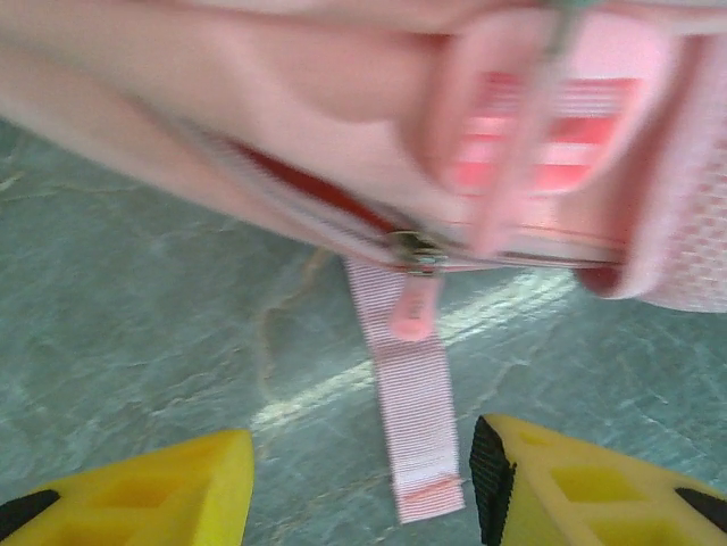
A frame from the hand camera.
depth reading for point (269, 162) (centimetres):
9.8
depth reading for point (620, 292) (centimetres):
10.8
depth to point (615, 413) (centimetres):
17.9
